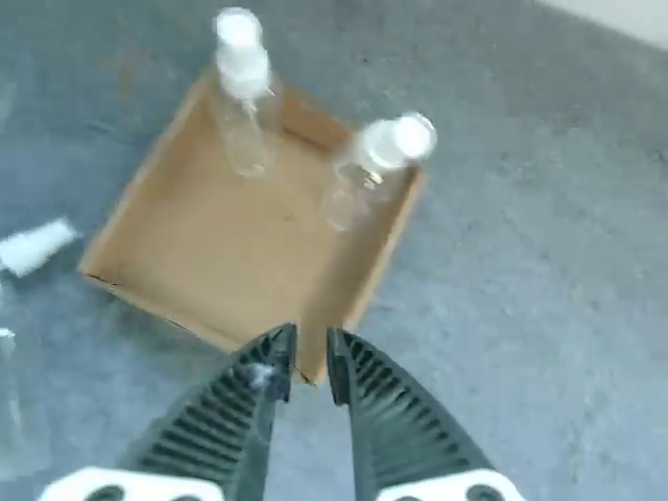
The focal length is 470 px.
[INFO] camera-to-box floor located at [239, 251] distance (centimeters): 31.2
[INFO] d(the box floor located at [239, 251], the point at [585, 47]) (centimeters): 31.8
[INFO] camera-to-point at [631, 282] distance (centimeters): 35.5
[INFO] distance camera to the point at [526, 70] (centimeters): 36.9
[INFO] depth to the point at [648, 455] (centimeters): 33.6
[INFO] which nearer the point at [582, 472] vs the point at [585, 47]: point at [582, 472]
